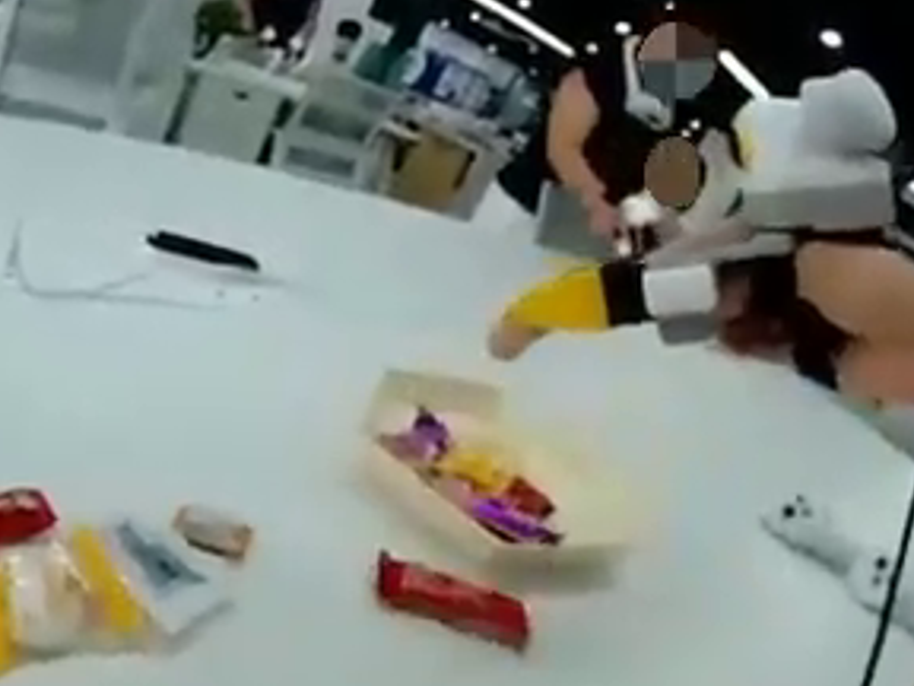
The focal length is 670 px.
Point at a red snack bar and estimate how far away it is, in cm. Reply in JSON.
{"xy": [452, 592], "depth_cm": 33.8}
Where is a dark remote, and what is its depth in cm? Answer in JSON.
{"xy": [201, 249], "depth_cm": 56.0}
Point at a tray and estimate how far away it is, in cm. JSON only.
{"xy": [598, 519], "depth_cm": 49.2}
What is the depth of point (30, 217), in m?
0.461
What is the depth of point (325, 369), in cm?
51.2
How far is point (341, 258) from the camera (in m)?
0.775
